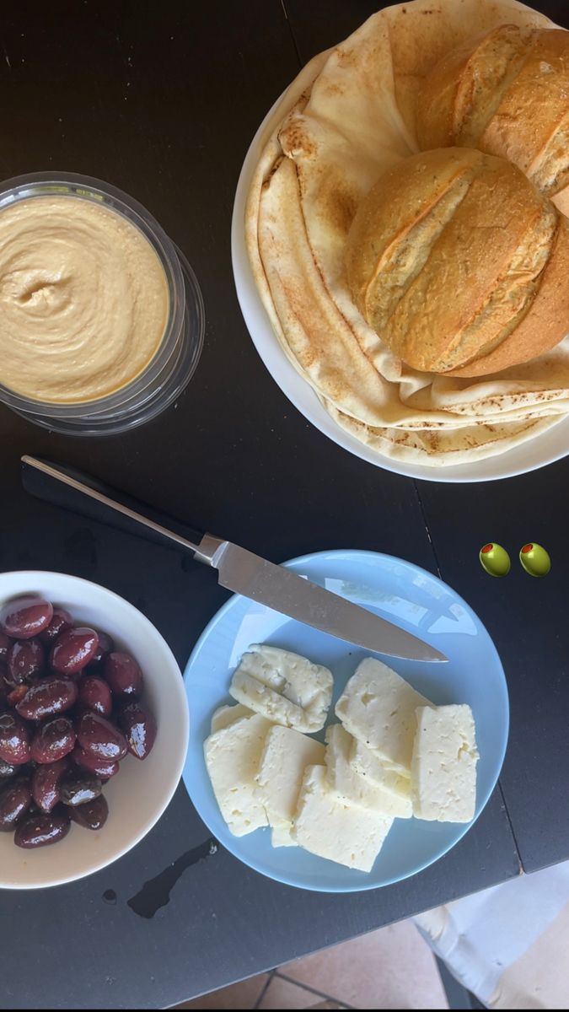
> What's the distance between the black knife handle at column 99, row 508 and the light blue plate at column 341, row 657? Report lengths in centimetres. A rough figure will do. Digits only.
16
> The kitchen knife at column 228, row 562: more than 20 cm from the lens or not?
yes
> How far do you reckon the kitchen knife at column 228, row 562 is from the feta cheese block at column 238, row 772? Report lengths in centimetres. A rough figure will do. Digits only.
12
